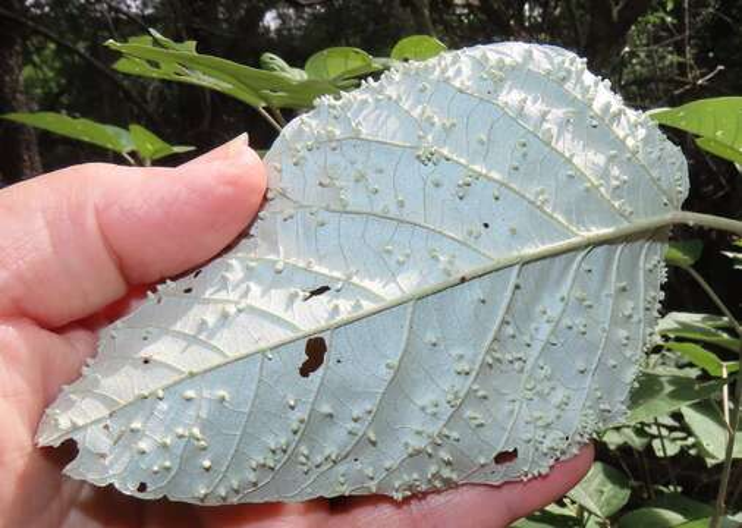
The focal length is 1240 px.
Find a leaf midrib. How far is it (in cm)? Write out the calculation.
Location: (411, 297)
Edges: (37, 437), (670, 213)
Span in pixels = sqrt((670 - 37)^2 + (437 - 213)^2) = 671 px
Physical span: about 14.7 cm
Depth = focal length * physical span / span in pixels = 1240 * 14.7 / 671 = 27.2 cm
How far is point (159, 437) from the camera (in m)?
0.25
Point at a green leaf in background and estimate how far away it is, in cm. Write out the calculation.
Location: (214, 74)
Edges: (106, 44), (338, 91)
Span in pixels = sqrt((338 - 106)^2 + (91 - 44)^2) = 237 px
Physical span: about 5.6 cm
Depth = focal length * physical span / span in pixels = 1240 * 5.6 / 237 = 29.3 cm
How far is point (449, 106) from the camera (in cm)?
26.8
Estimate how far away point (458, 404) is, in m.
0.27
